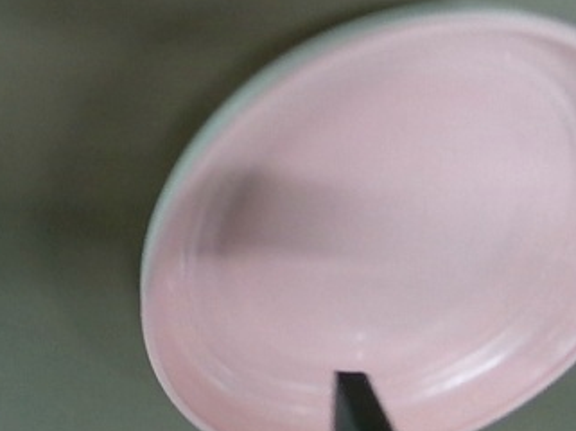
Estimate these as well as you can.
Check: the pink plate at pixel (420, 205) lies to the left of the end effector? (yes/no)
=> No.
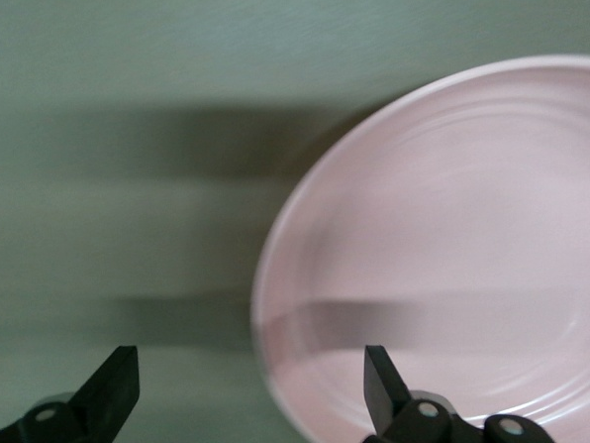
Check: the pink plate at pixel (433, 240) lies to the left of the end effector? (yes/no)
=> No.
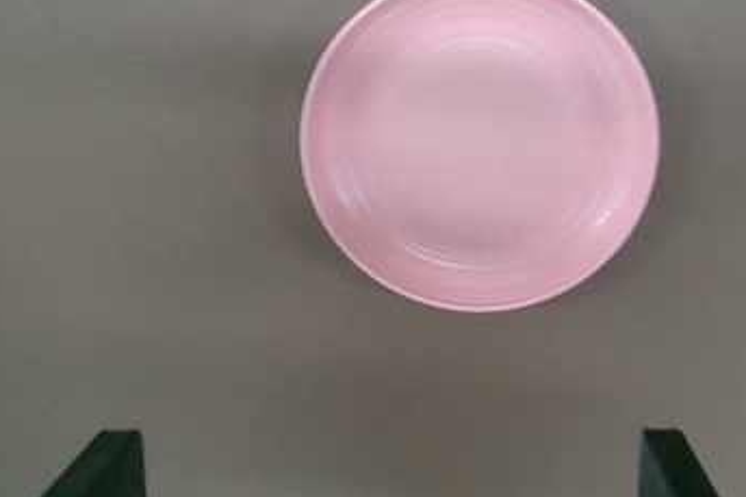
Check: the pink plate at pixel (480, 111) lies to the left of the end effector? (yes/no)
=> No.
